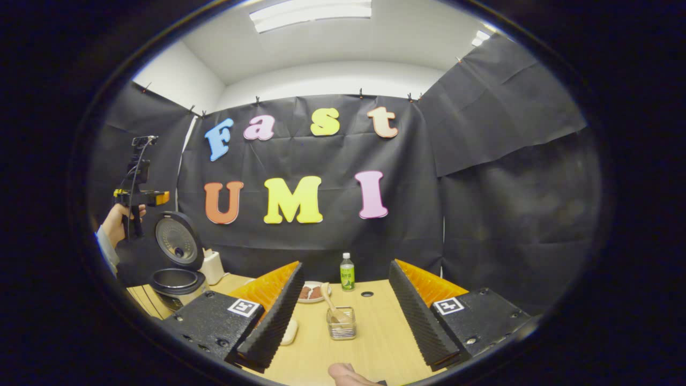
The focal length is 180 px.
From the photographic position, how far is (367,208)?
938 mm

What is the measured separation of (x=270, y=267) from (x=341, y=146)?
3.058ft

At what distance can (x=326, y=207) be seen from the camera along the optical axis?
95.6 centimetres

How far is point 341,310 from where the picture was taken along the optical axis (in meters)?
0.366

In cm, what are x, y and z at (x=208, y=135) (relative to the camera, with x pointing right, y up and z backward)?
(-101.0, 51.8, -90.8)

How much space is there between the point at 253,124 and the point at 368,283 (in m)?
1.302

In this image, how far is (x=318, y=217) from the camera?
943mm

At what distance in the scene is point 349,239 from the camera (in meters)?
0.920

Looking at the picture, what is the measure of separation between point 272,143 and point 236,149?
26.7 cm

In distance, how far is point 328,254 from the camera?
2.966 ft

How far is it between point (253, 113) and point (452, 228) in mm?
1544

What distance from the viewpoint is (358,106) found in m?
1.065

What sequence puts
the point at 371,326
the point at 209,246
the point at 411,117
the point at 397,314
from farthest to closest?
the point at 411,117, the point at 209,246, the point at 397,314, the point at 371,326

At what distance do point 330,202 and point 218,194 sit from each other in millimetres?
728

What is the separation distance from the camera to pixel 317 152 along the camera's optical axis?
996 mm

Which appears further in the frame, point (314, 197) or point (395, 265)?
point (314, 197)

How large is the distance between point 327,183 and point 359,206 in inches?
9.37

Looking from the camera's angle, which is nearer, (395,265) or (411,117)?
(395,265)

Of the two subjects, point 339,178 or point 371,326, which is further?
point 339,178

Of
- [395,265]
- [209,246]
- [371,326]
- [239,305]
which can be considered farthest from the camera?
[209,246]

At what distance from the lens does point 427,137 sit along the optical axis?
988 mm

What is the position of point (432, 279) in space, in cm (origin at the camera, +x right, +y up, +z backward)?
(6.5, -6.8, -9.9)

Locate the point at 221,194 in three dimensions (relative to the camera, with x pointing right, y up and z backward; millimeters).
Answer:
(-773, 18, -892)
